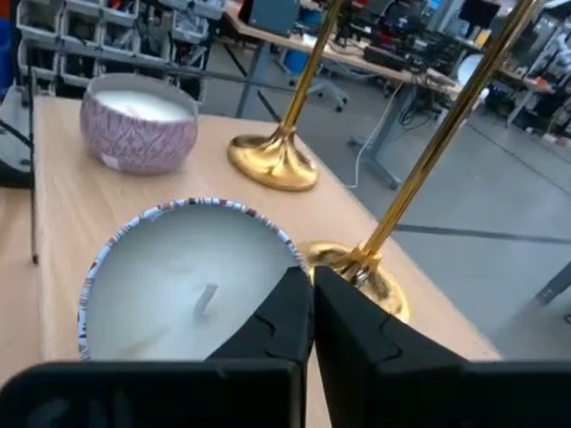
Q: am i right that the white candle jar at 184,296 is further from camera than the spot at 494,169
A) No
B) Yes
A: A
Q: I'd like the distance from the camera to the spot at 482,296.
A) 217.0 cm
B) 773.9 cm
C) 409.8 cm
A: A
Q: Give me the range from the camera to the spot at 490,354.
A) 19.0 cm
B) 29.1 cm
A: A
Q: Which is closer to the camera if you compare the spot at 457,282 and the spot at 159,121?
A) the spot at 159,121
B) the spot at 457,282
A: A
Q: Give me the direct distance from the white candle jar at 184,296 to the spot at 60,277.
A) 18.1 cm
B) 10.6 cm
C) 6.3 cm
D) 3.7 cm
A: C
